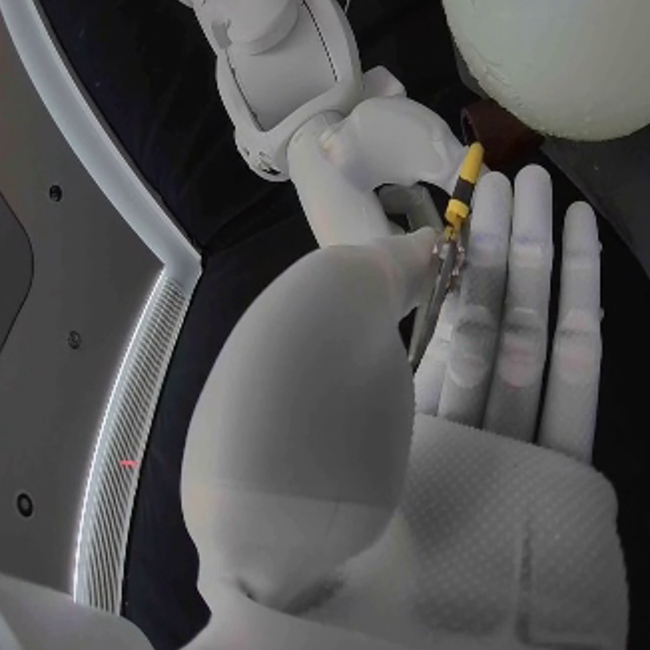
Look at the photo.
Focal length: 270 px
Q: Say the depth of pixel (487,76). Measure in inches.
A: Around 4.1 in
Q: Tell me the depth offset from pixel (499,148) to pixel (250,288). Measure in inches.
A: Around 34.3 in
Q: How far does the camera sit from pixel (228,126)? Measure in inches.
A: Around 42.7 in
Q: how far away is pixel (551,146) from the camera in this shot
Measure in inches.
A: Around 10.2 in
Q: Pixel (441,52) or pixel (192,322): which one is farther away from the camera?
A: Pixel (192,322)
